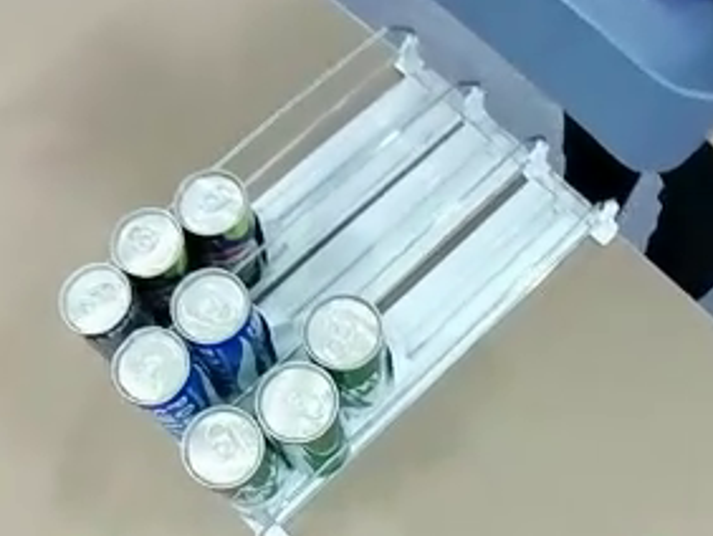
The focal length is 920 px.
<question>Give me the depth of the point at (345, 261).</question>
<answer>73.4 cm</answer>
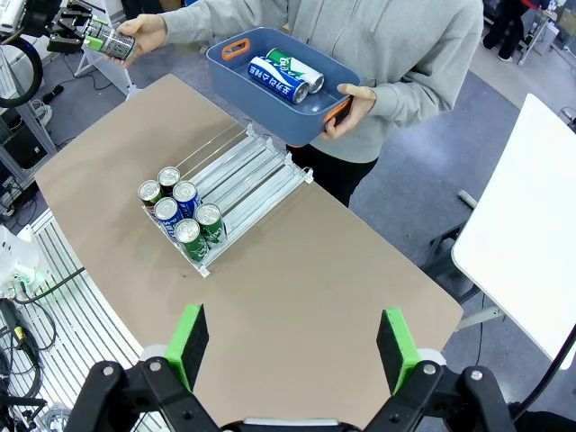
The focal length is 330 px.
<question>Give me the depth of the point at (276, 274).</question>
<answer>73.8 cm</answer>
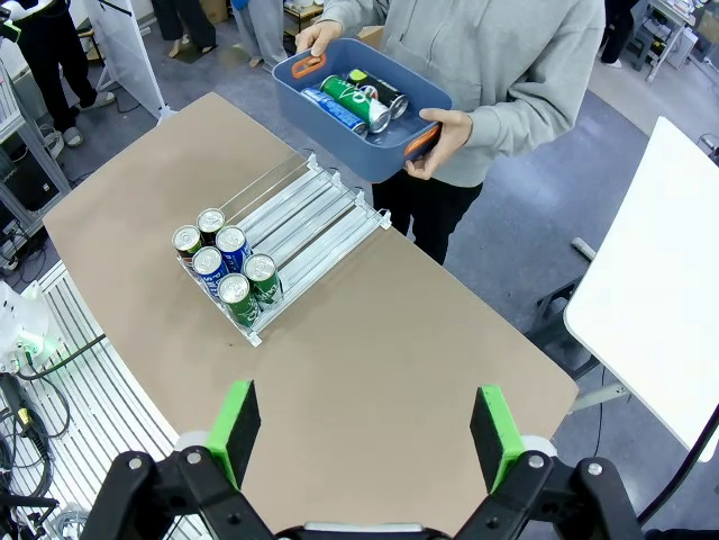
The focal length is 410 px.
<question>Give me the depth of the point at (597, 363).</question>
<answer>150.3 cm</answer>
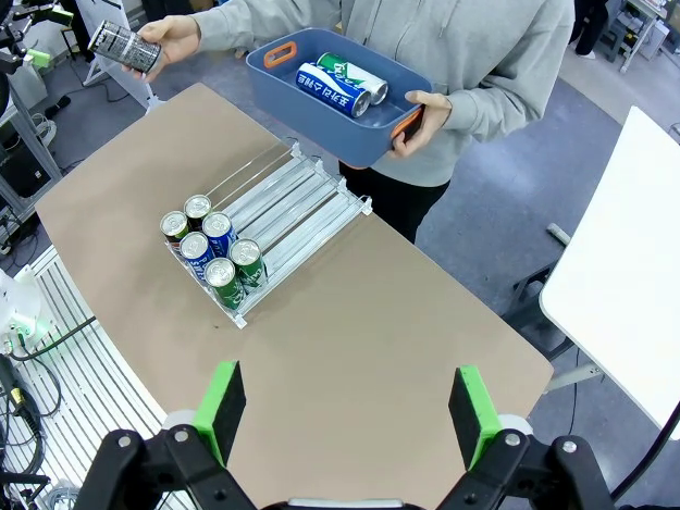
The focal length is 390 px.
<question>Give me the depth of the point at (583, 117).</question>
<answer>243.4 cm</answer>
